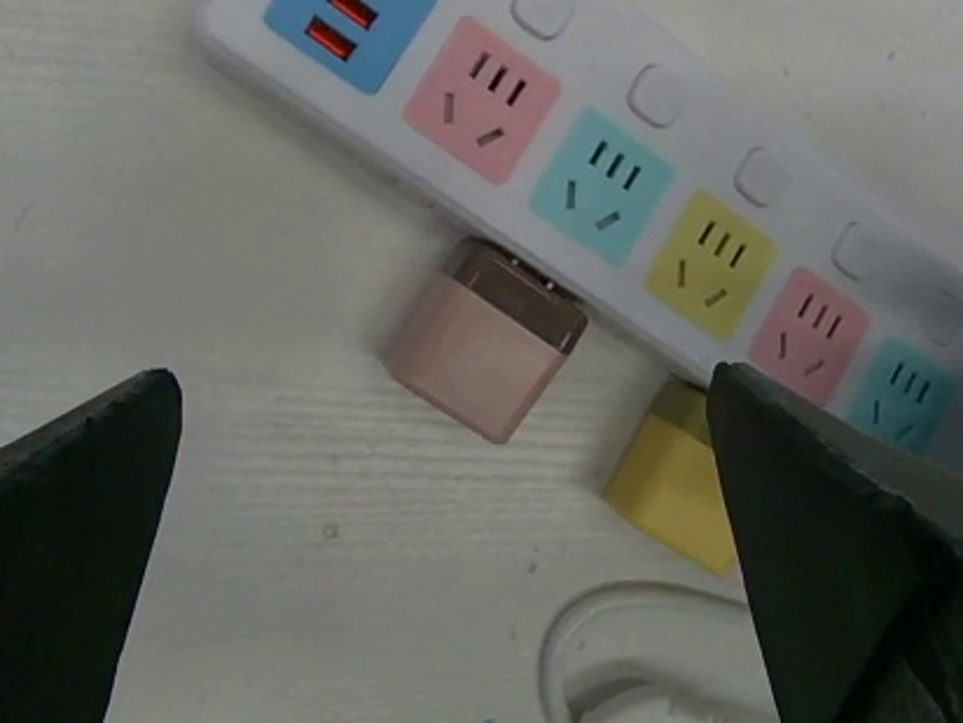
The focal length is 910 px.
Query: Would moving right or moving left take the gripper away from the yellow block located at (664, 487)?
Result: Left
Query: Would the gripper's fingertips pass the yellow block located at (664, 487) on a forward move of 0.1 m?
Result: Yes
